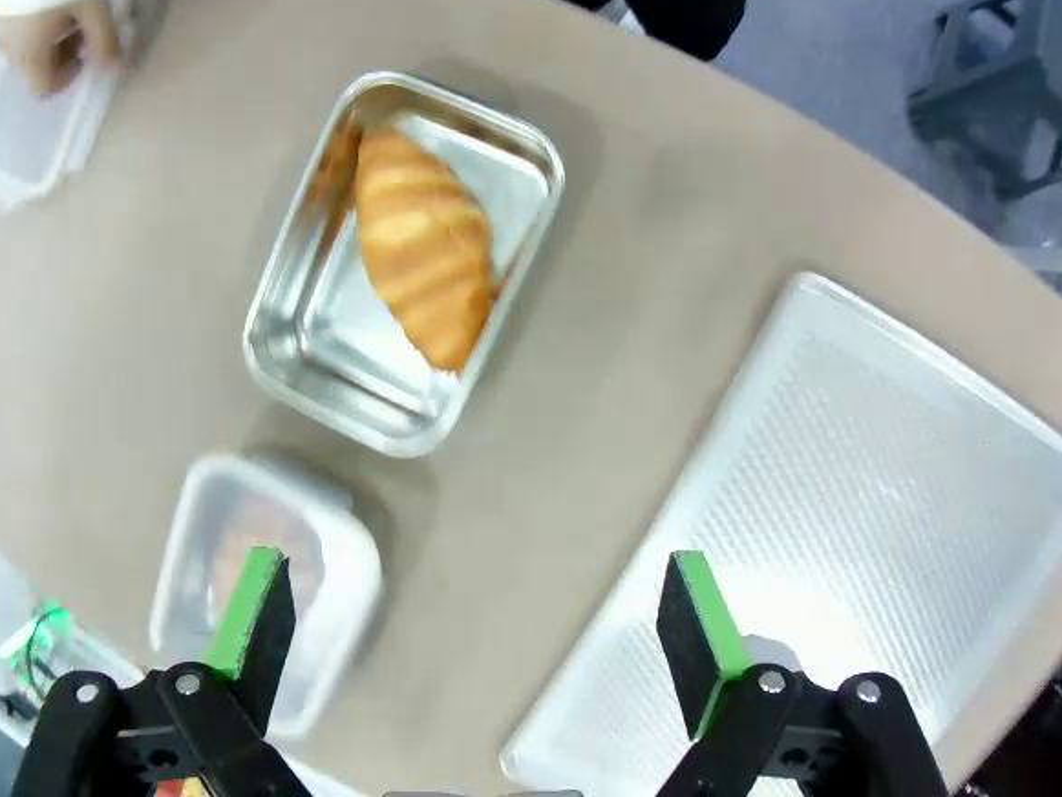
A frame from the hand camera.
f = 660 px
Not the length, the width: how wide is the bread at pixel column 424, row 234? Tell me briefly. I'd put it at 7.0 cm.
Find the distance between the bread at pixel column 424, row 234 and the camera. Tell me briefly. It's roughly 33.5 cm from the lens.
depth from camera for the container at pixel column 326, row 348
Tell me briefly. 40.5 cm.
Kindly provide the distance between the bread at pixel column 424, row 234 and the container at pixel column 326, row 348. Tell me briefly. Best guess: 11.1 cm.
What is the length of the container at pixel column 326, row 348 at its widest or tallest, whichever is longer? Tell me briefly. Roughly 18.7 cm at its longest.
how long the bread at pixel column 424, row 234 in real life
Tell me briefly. I make the bread at pixel column 424, row 234 about 12.3 cm.
